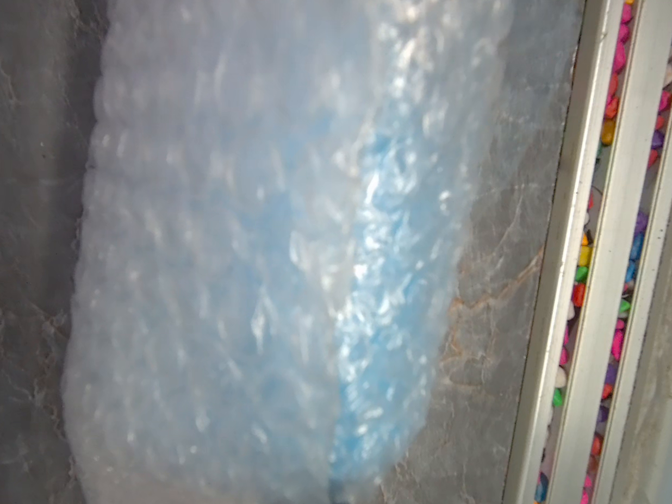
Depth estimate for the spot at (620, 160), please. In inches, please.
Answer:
I'd estimate 7.4 inches.
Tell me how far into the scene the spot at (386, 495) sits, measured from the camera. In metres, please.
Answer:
Its depth is about 0.173 metres.
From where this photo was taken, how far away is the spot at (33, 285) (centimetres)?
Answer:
Its depth is about 12.0 centimetres.
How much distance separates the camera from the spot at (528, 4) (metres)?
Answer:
0.159 metres or so.
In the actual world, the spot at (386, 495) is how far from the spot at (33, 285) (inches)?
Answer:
That's roughly 6.7 inches.
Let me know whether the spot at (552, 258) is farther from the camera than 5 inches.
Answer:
yes
